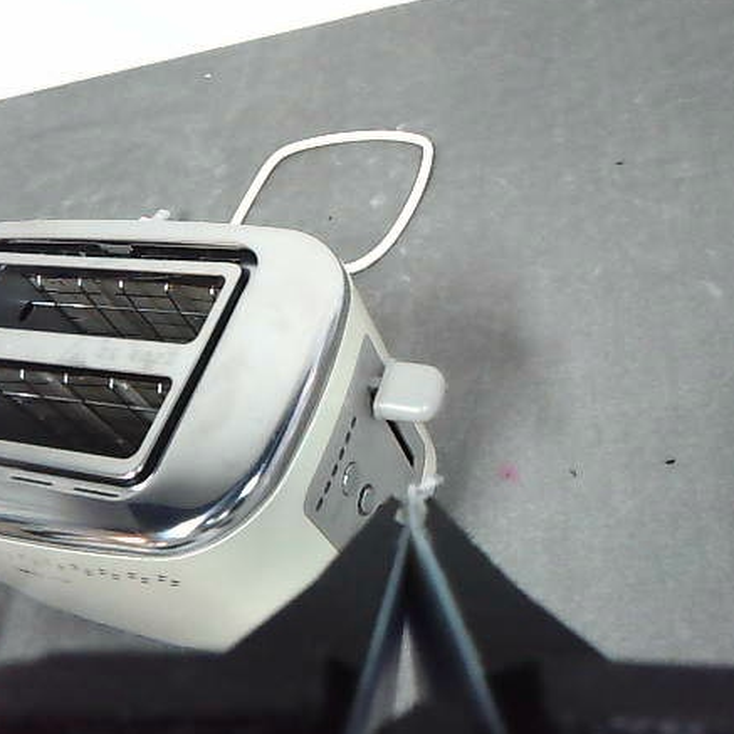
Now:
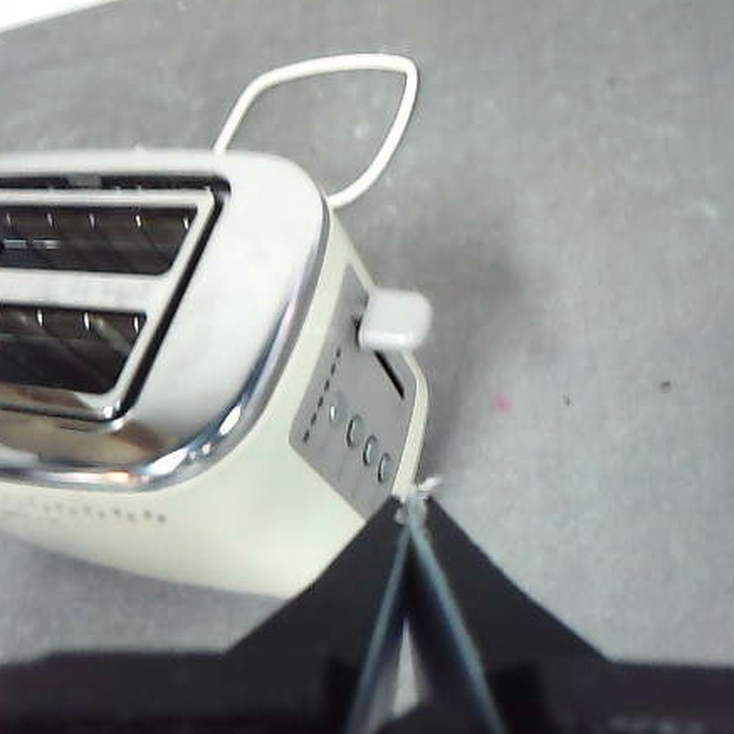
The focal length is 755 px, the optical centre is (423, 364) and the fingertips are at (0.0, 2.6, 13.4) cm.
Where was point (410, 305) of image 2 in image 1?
[424, 377]
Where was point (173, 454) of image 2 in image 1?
[191, 520]
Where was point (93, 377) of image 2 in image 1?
[115, 439]
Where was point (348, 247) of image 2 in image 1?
[366, 319]
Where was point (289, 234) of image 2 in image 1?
[312, 306]
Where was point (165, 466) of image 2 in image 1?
[182, 531]
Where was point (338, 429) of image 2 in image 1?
[350, 496]
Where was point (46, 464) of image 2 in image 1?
[63, 525]
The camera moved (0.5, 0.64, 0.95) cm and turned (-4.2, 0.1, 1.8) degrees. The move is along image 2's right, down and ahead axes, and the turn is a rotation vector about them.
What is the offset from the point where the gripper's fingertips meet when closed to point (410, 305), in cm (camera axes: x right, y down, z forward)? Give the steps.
In image 1: (424, 377)
Lens distortion: small
Without the rotation = (424, 377) rotated by (4.2, -0.1, -1.8) degrees = (422, 322)
Shift in y = 322 − 305 = 17 px
Pixels from centre = 322 − 364 = -42 px
Depth = (focal length × move down − pixels from centre × move ahead) ÷ shift = (755 × 0.64 − (-42) × 0.95) ÷ 17 = (483.2 − (-39.9)) ÷ 17 = 523.1 ÷ 17 = 30.8 cm
Right of the camera = (x − centre x) × depth ÷ focal length = (410 − 423) × 30.8 ÷ 755 = -0.5 cm
Down from the camera = (y − centre y) × depth ÷ focal length = (305 − 364) × 30.8 ÷ 755 = -2.4 cm
From the fingertips = (right, down, depth) − fingertips = (-0.5, -2.4, 30.8) − (0.0, 2.6, 13.4) = (-0.5, -5.0, 17.4) cm
Between the fingers? no
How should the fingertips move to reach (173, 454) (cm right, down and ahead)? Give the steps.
In image 1: (191, 520)
Lens distortion: small
Without the rotation = (191, 520) rotated by (4.2, -0.1, -1.8) degrees = (197, 470)
Shift in x = 197 − 173 = 24 px
Pixels from centre = 197 − 423 = -226 px
Depth = (focal length × move right − pixels from centre × move ahead) ÷ shift = (755 × 0.5 − (-226) × 0.95) ÷ 24 = (377.5 − (-214.7)) ÷ 24 = 592.2 ÷ 24 = 24.7 cm
Right of the camera = (x − centre x) × depth ÷ focal length = (173 − 423) × 24.7 ÷ 755 = -8.2 cm
Down from the camera = (y − centre y) × depth ÷ focal length = (454 − 364) × 24.7 ÷ 755 = 2.9 cm
From the fingertips = (right, down, depth) − fingertips = (-8.2, 2.9, 24.7) − (0.0, 2.6, 13.4) = (-8.2, 0.3, 11.3) cm
Between the fingers? no
